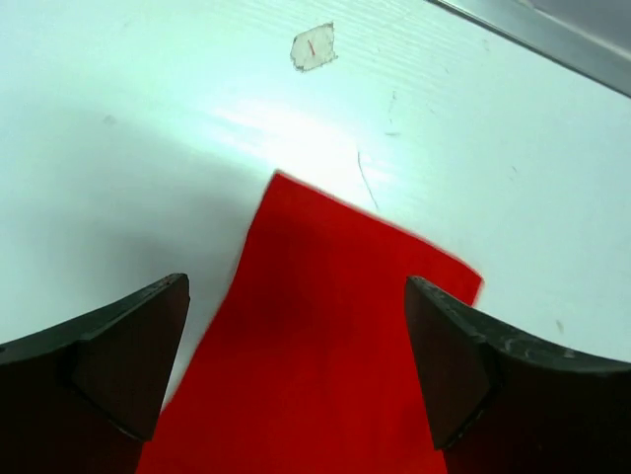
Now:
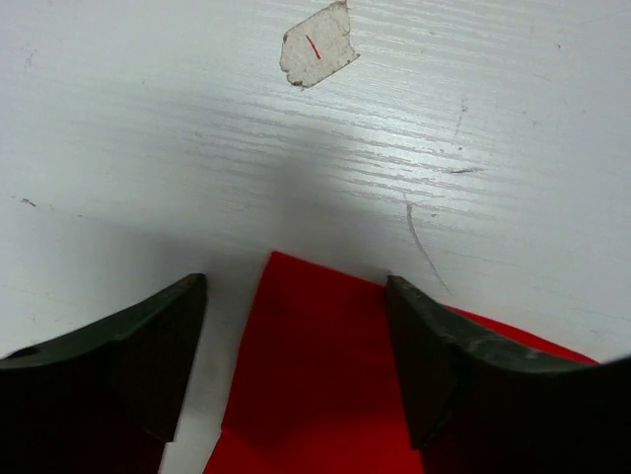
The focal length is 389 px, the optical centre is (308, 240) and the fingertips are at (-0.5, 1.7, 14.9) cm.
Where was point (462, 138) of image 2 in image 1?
[391, 115]
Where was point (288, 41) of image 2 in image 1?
[296, 41]
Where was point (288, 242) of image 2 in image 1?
[286, 166]
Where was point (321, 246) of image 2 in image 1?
[307, 171]
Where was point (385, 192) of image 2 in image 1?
[346, 142]
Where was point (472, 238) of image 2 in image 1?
[394, 176]
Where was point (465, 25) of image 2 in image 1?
[397, 49]
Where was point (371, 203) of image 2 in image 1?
[337, 148]
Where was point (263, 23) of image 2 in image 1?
[282, 28]
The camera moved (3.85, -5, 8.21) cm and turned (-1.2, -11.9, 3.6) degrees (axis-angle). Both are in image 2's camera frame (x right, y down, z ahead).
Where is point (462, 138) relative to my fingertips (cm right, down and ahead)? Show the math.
Match in image 1: (391, 115)
Lens distortion: small
Without the rotation = (391, 115) rotated by (1.2, 11.9, -3.6) degrees = (472, 89)
Parallax in y = 89 − 138 = -49 px
Pixels from centre = 89 − 240 = -151 px
Depth = (focal length × move down − pixels from centre × move ahead) ÷ parallax = (389 × (-5) − (-151) × 8.21) ÷ (-49) = (-1945 − (-1239.71)) ÷ (-49) = -705.29 ÷ (-49) = 14.4 cm
Right of the camera = (x − centre x) × depth ÷ focal length = (462 − 308) × 14.4 ÷ 389 = 5.7 cm
Down from the camera = (y − centre y) × depth ÷ focal length = (138 − 240) × 14.4 ÷ 389 = -3.8 cm
Offset = (right, down, depth) − fingertips = (5.7, -3.8, 14.4) − (-0.5, 1.7, 14.9) = (6.2, -5.5, -0.5) cm
Would the fingertips close on that exact spot? no
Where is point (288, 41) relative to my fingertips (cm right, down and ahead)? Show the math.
Match in image 1: (296, 41)
Lens distortion: small
Without the rotation = (296, 41) rotated by (1.2, 11.9, -3.6) degrees = (365, 27)
Parallax in x = 365 − 288 = 77 px
Pixels from centre = 365 − 308 = 57 px
Depth = (focal length × move right − pixels from centre × move ahead) ÷ parallax = (389 × 3.85 − 57 × 8.21) ÷ 77 = (1497.65 − 467.97) ÷ 77 = 1029.68 ÷ 77 = 13.4 cm
Right of the camera = (x − centre x) × depth ÷ focal length = (288 − 308) × 13.4 ÷ 389 = -0.7 cm
Down from the camera = (y − centre y) × depth ÷ focal length = (41 − 240) × 13.4 ÷ 389 = -6.9 cm
Offset = (right, down, depth) − fingertips = (-0.7, -6.9, 13.4) − (-0.5, 1.7, 14.9) = (-0.2, -8.6, -1.5) cm
Would the fingertips close on that exact spot? no
